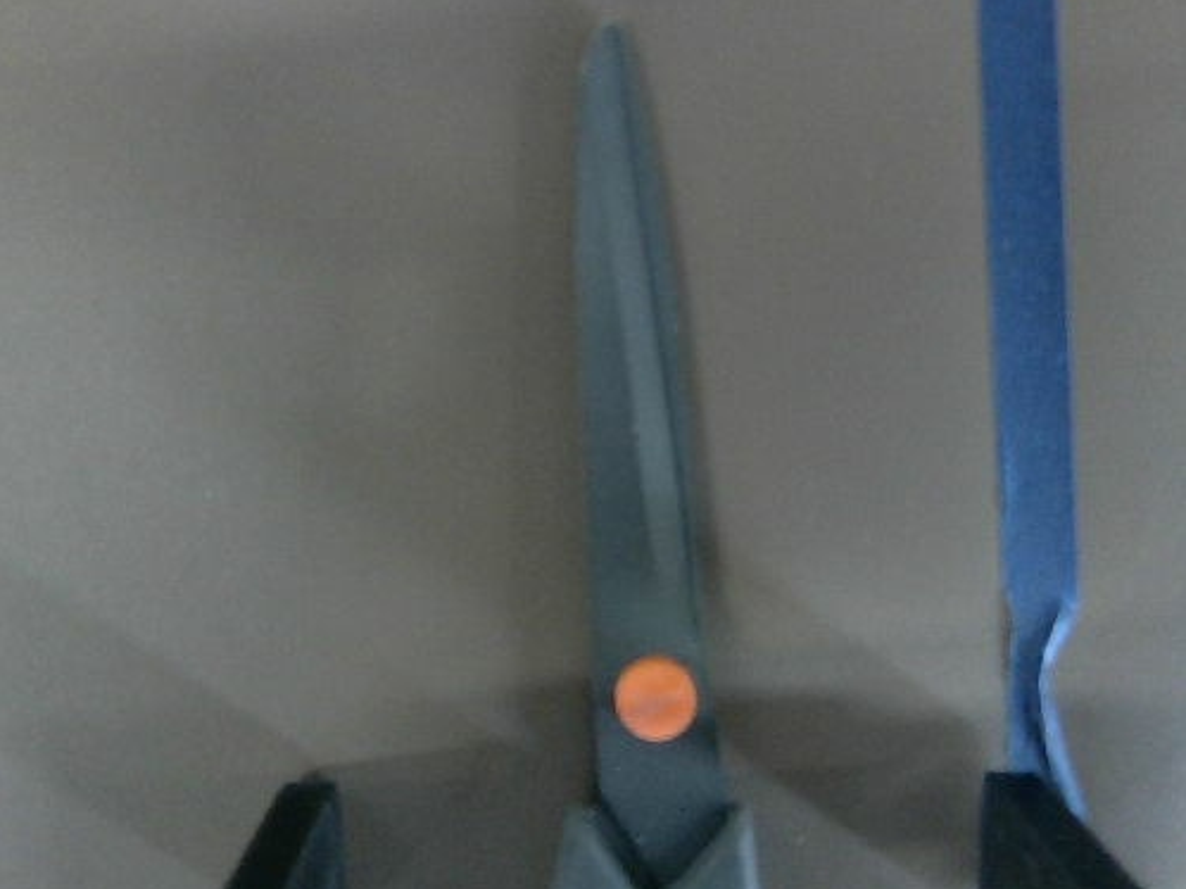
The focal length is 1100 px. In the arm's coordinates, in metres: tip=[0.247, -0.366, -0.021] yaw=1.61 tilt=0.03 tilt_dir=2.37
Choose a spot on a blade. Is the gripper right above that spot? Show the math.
Blade: at (661, 787)
Where the gripper would land: (654, 807)
Offset right in the image: about -0.001 m
Offset up in the image: about 0.012 m
Image right, in the arm's axes = (cos(yaw), sin(yaw)) = (cos(1.61), sin(1.61)) = (-0.039, 0.999)
Image up, in the arm's axes = (-sin(yaw), cos(yaw)) = (-0.999, -0.039)
Move = offset right * image right + offset up * image up = -0.001 * (-0.039, 0.999) + 0.012 * (-0.999, -0.039) = (-0.012, -0.001) m
New position = tip + move = (0.247, -0.366) + (-0.012, -0.001) = (0.235, -0.367) m
Length of the move = sqrt((-0.012)^2 + (-0.001)^2) = 0.012 m
Lined up (within 0.02 m)? 0.012 < 0.02, so yes
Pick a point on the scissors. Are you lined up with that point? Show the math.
Scissors: at (654, 883)
Where the gripper would land: (654, 807)
Offset right in the image: about -0.002 m
Offset up in the image: about 0.000 m
Image right, in the arm's axes = (cos(yaw), sin(yaw)) = (cos(1.61), sin(1.61)) = (-0.039, 0.999)
Image up, in the arm's axes = (-sin(yaw), cos(yaw)) = (-0.999, -0.039)
Move = offset right * image right + offset up * image up = -0.002 * (-0.039, 0.999) + 0.000 * (-0.999, -0.039) = (0.000, -0.002) m
New position = tip + move = (0.247, -0.366) + (0.000, -0.002) = (0.247, -0.368) m
Length of the move = sqrt(0.000^2 + (-0.002)^2) = 0.002 m
Lined up (within 0.02 m)? 0.002 < 0.02, so yes
